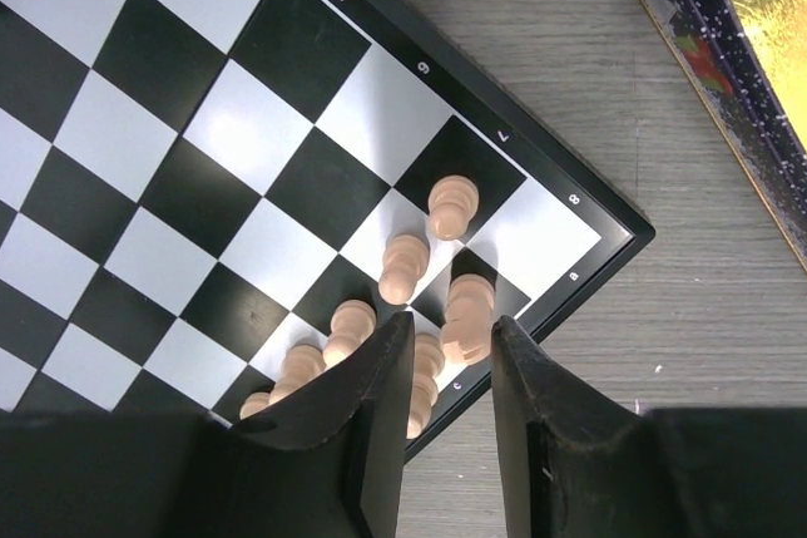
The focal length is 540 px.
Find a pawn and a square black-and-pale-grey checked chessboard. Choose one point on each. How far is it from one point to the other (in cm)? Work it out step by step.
Pawn: pixel (452, 196), depth ≈ 16.8 cm
Square black-and-pale-grey checked chessboard: pixel (209, 113), depth ≈ 17.2 cm
Gap in the image plane ≈ 8.2 cm
Depth gap = 17.2 − 16.8 = 0.4 cm
Straight-line distance = √(gap in the image plane² + depth gap²) = √(8.2² + 0.4²) = 8.2 cm
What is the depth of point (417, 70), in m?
0.16
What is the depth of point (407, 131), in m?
0.17
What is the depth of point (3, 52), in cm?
16.8
